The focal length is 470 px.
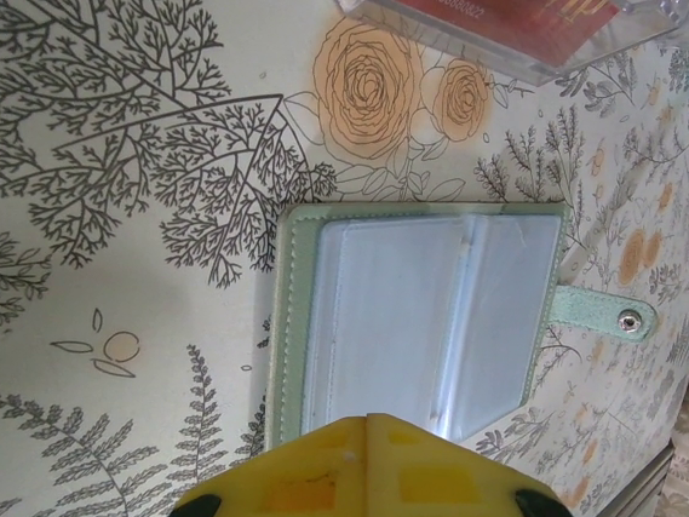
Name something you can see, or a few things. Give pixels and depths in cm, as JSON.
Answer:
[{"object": "card holder", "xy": [428, 316], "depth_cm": 16.2}, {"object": "bench", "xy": [114, 340], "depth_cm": 10.3}]

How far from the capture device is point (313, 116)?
0.121m

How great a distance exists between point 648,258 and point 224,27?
0.341 meters

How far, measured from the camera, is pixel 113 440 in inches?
4.26

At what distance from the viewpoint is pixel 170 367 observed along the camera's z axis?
0.370ft

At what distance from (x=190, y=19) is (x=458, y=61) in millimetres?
88

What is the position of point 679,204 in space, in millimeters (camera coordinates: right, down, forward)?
(256, -42, 349)

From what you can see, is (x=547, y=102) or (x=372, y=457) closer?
(x=372, y=457)

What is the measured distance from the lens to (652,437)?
0.512m

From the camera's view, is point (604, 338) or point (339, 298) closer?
point (339, 298)

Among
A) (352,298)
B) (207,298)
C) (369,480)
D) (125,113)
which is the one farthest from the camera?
(352,298)

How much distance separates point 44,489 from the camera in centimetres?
10.1

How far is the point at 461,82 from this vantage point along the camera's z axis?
0.155 metres

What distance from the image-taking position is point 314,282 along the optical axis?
12.8cm

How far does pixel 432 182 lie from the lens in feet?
0.517

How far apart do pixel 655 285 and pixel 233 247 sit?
1.207 feet

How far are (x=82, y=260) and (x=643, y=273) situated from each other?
36.2 centimetres

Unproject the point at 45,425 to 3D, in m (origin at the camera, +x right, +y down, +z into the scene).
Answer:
(-0.062, 0.035, 0.098)
